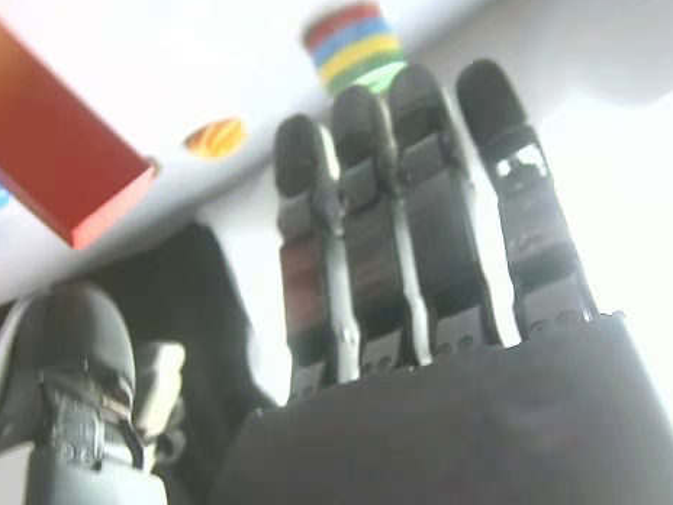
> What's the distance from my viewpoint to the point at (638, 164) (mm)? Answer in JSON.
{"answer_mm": 316}
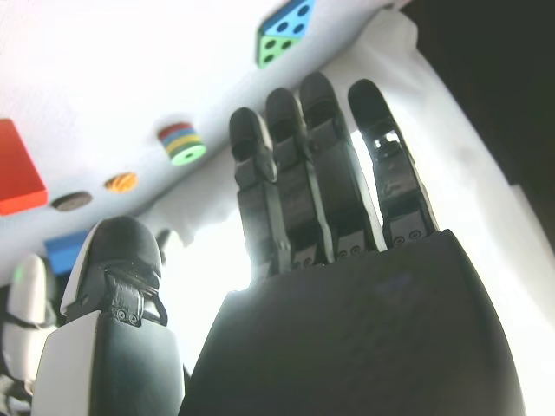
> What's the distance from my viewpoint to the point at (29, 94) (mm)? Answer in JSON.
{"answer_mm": 188}
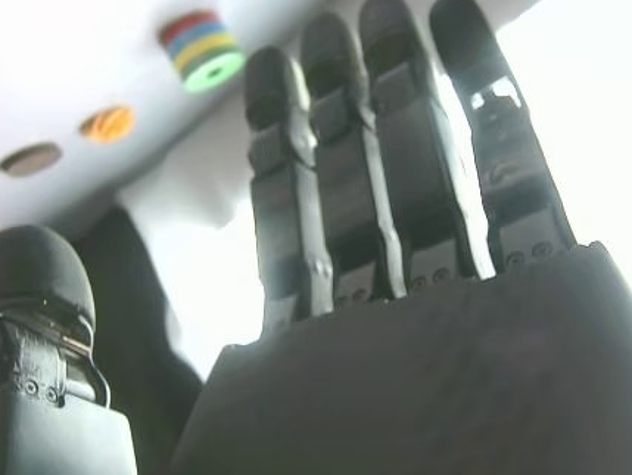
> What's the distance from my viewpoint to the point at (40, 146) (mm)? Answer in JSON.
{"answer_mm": 373}
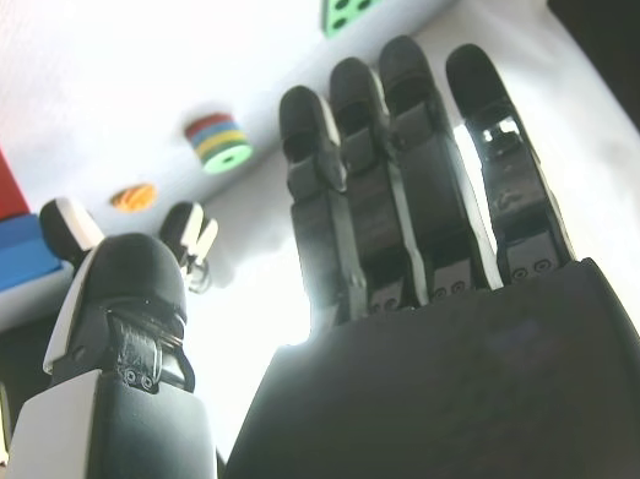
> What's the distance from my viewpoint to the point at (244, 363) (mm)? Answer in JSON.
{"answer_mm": 549}
